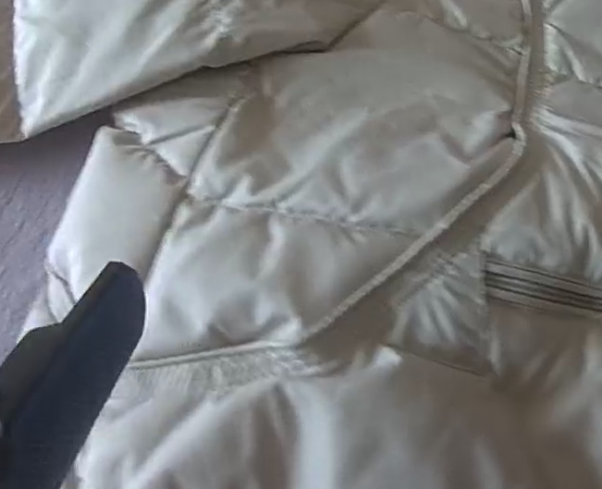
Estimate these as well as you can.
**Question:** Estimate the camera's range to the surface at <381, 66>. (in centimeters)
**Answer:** Looks like 21.3cm.

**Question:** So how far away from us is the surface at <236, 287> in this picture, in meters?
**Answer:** Close to 0.174m.

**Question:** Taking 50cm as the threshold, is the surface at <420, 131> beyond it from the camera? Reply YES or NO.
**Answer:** NO

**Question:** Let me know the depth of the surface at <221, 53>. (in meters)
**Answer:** I'd say 0.205m.

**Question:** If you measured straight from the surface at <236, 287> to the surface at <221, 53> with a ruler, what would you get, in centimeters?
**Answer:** I'd say 9.1cm.

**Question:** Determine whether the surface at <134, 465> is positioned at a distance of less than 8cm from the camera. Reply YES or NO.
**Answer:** NO

